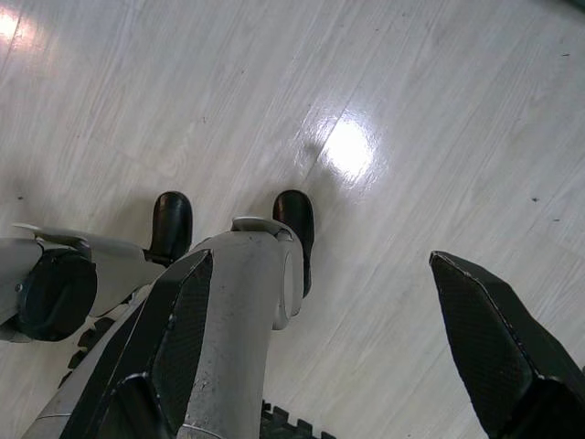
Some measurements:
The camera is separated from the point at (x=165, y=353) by 2.9 in.
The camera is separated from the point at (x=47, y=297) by 13.1 in.
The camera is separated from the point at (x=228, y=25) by 23.7 in.
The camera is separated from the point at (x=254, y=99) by 24.2 in.
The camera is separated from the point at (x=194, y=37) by 24.0 in.
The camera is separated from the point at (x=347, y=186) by 24.5 in.
